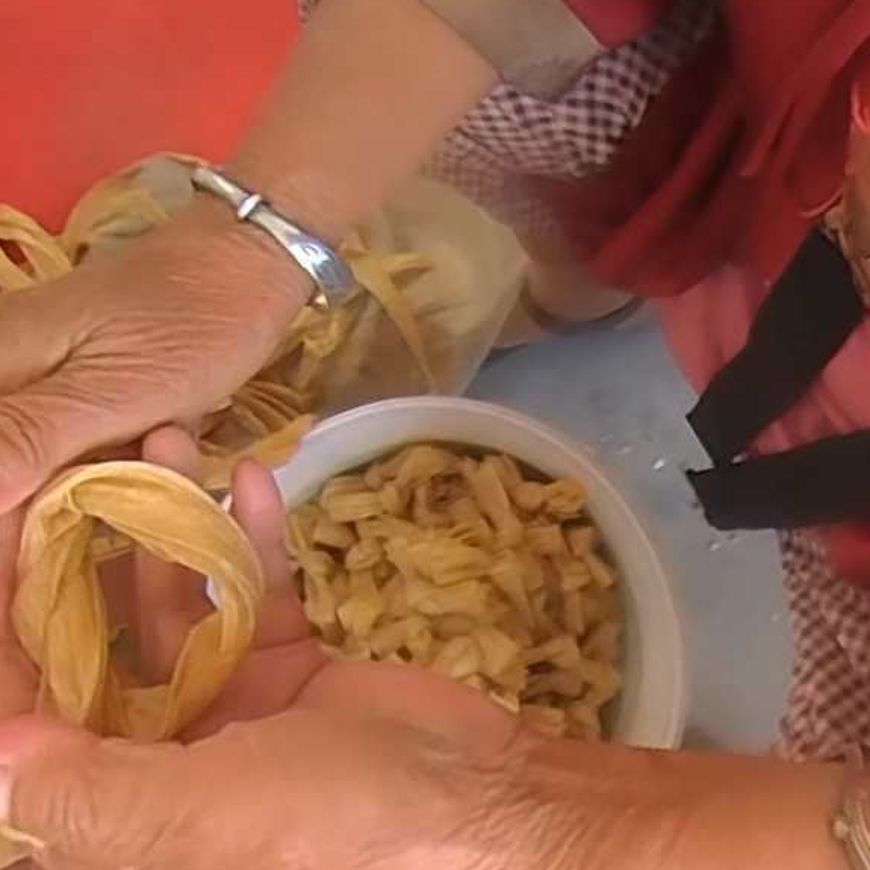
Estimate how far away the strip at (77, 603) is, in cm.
20.0
